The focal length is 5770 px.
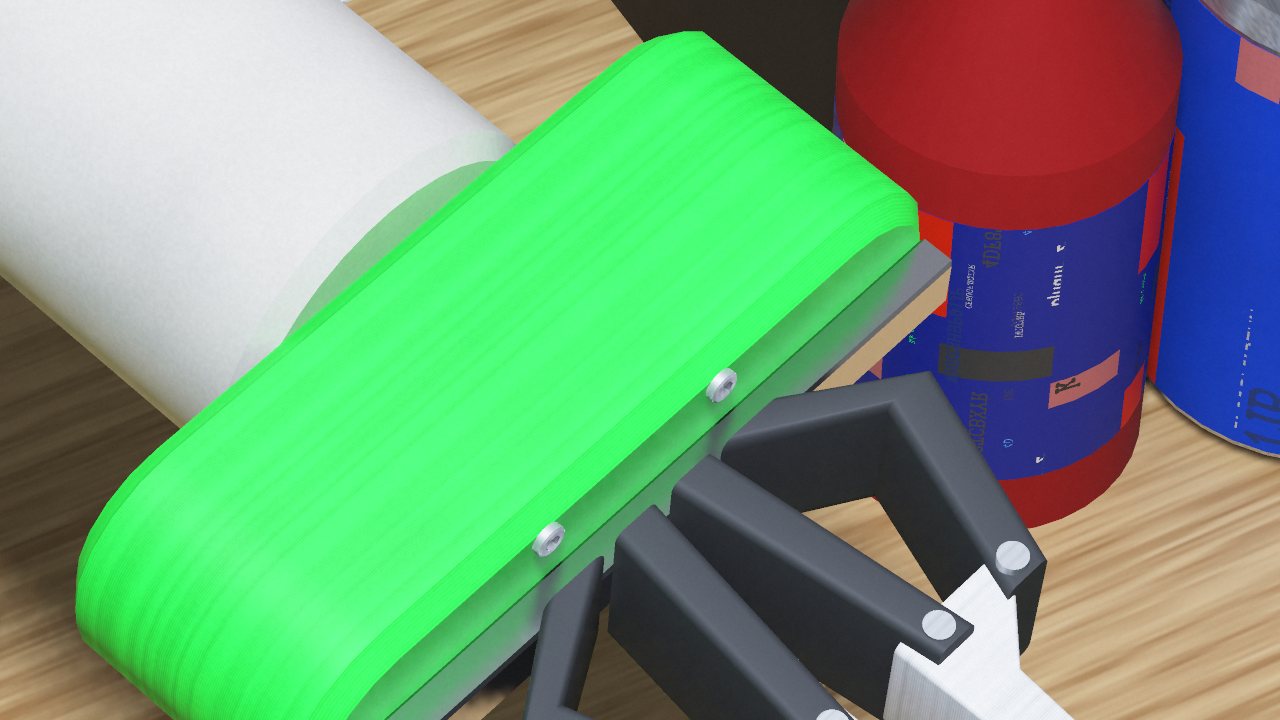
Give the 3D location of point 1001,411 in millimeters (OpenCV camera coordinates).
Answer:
(64, 9, 1020)

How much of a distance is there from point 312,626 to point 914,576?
30.0 centimetres

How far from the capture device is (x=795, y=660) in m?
0.761

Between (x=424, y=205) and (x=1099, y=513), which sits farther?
(x=1099, y=513)

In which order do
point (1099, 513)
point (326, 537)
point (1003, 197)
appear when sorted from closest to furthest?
point (326, 537)
point (1003, 197)
point (1099, 513)

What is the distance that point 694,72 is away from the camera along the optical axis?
0.803m

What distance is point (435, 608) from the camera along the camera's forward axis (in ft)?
2.481

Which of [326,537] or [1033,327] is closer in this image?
[326,537]

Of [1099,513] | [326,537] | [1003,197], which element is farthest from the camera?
[1099,513]

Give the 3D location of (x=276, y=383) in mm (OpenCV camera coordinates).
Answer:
(-49, 3, 771)

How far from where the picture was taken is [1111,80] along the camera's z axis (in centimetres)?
97.4

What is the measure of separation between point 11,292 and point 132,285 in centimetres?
29.8

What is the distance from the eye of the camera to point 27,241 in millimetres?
798

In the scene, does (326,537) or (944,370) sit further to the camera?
(944,370)

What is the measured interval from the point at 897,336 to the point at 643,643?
0.060 metres

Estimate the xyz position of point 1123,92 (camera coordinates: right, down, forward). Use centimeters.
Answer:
(8.2, -4.5, 97.6)

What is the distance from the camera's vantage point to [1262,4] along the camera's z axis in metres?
0.980

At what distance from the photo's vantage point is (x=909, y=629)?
76.4cm

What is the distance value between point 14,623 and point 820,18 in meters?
0.189

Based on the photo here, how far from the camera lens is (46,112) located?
2.592 feet

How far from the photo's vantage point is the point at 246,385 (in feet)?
2.532

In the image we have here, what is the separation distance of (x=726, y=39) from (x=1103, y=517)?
0.123 metres

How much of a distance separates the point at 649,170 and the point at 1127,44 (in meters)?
0.202
